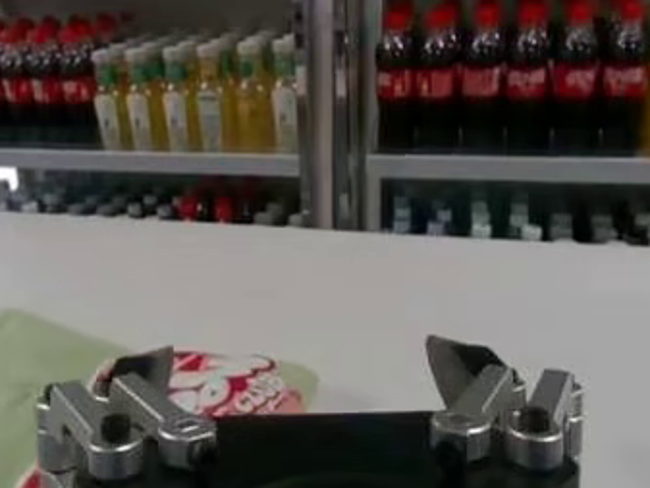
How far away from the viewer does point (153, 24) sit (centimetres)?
145.1 cm
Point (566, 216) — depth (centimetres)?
119.8 cm
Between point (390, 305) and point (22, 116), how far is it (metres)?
1.079 m
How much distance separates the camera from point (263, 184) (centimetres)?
137.1 cm
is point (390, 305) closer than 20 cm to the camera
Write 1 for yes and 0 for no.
0
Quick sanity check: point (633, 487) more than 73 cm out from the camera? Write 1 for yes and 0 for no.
0
